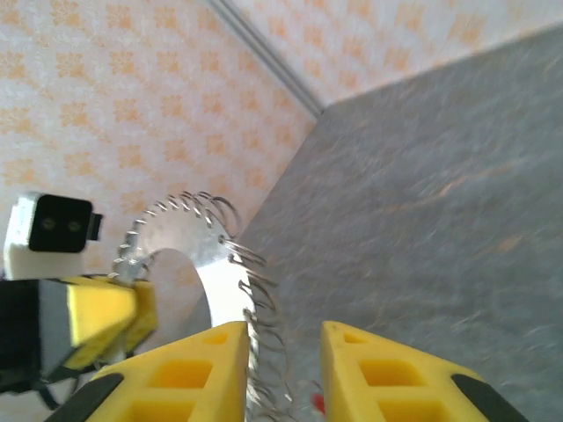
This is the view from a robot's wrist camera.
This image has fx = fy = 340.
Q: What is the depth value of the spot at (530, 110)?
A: ~15.8 in
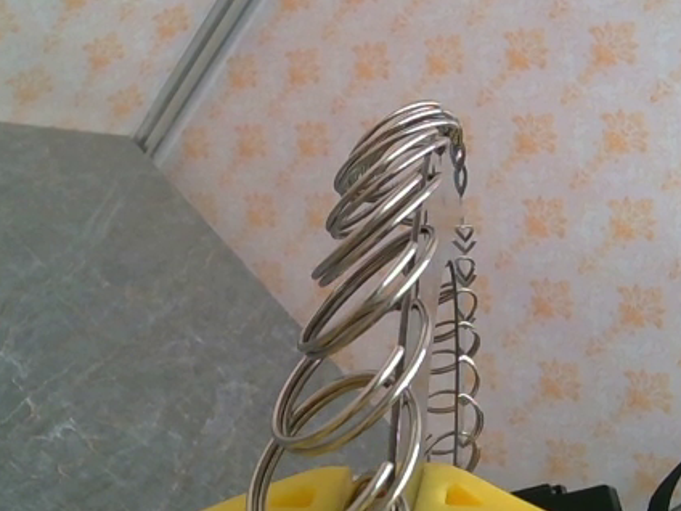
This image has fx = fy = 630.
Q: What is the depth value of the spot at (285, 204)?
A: ~33.6 in
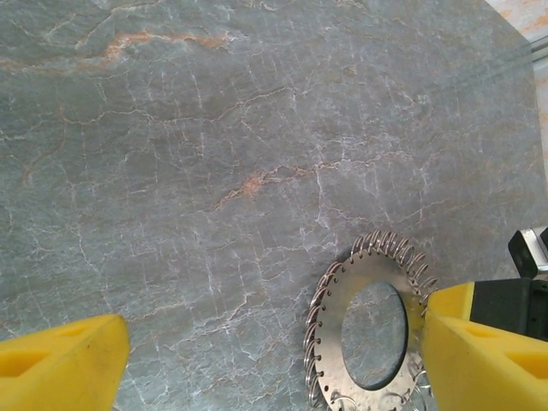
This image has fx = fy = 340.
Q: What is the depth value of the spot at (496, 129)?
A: ~18.3 in
